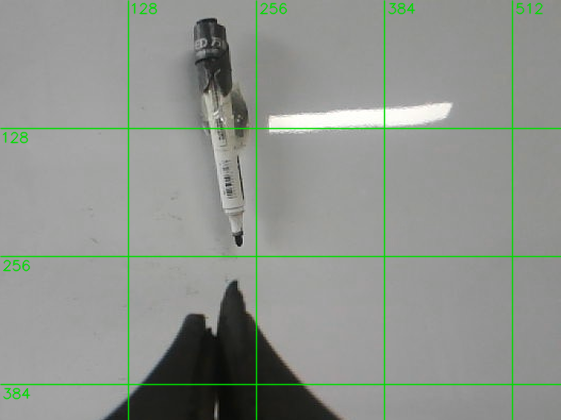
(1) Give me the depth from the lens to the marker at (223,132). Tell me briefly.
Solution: Looks like 31.7 cm.
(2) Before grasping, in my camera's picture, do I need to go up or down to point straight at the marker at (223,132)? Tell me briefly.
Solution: Needs to go up.
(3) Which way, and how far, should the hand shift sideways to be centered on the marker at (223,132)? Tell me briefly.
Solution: 0.4 cm right.
